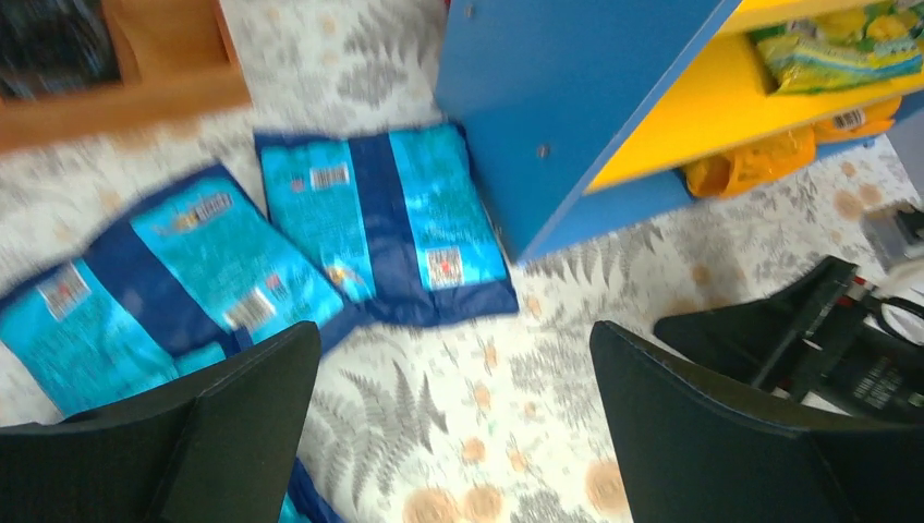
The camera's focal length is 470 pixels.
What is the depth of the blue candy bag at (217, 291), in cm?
31.8
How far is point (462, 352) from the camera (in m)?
0.395
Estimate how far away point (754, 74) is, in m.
0.370
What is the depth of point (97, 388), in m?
0.304
